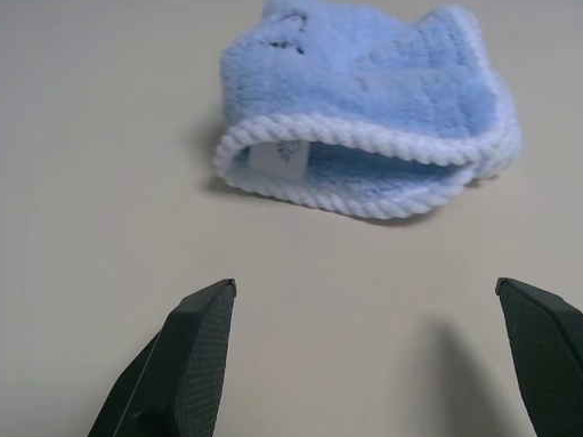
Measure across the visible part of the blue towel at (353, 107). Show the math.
True span ≈ 12.2 cm
Endpoints: (223, 98), (517, 120)
Span in pixels = √((517 − 223)² + (120 − 98)²) = 295 px
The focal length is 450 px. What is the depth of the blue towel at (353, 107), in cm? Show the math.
Distance from the camera = focal length × true span ÷ span in pixels = 450 × 12.2 ÷ 295 = 18.6 cm
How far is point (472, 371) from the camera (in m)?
0.158
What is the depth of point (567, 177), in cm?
23.8
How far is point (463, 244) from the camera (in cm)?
19.9
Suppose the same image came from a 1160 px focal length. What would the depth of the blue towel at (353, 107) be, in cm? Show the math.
Distance from the camera = focal length × true span ÷ span in pixels = 1160 × 12.2 ÷ 295 = 48.0 cm
